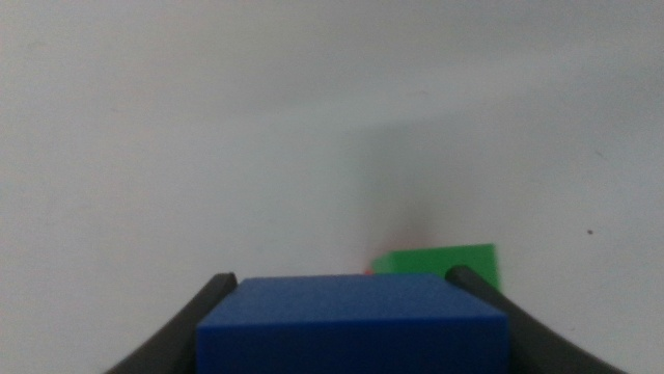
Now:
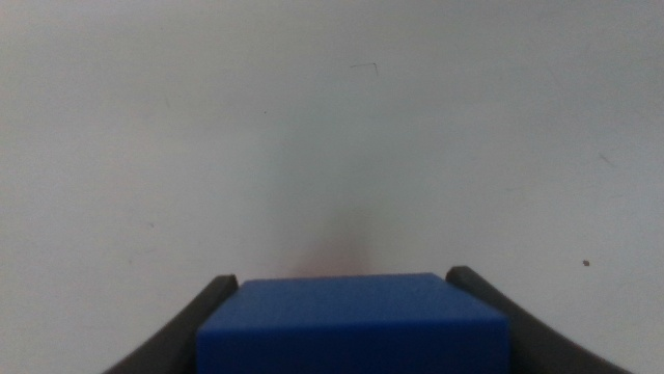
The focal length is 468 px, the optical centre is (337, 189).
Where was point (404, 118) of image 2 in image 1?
[452, 138]
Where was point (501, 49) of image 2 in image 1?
[521, 81]
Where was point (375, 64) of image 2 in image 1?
[426, 98]
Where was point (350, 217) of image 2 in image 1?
[418, 215]
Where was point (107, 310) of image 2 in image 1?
hidden
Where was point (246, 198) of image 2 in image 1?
[339, 205]
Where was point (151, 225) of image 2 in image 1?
[272, 228]
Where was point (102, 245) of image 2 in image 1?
[236, 245]
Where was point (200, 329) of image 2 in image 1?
on the gripper
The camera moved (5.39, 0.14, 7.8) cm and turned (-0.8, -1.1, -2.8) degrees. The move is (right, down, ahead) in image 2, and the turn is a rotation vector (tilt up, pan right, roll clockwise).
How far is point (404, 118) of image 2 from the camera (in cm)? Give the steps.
Same point in image 1: (452, 138)
Lens distortion: small
Without the rotation = (452, 138) rotated by (0.8, 1.1, 2.8) degrees = (464, 137)
Disparity in x = 464 - 404 = 60 px
Pixels from centre = 464 - 337 = 127 px
Depth = (focal length · move right - pixels from centre · move ahead) / disparity = (468 · 5.39 - 127 · 7.8) / 60 = (2522.52 - 990.6) / 60 = 1531.92 / 60 = 25.5 cm
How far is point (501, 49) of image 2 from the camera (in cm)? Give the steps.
Same point in image 1: (521, 81)
Lens distortion: small
Without the rotation = (521, 81) rotated by (0.8, 1.1, 2.8) degrees = (537, 83)
Disparity in x = 537 - 501 = 36 px
Pixels from centre = 537 - 337 = 200 px
Depth = (focal length · move right - pixels from centre · move ahead) / disparity = (468 · 5.39 - 200 · 7.8) / 36 = (2522.52 - 1560) / 36 = 962.52 / 36 = 26.7 cm
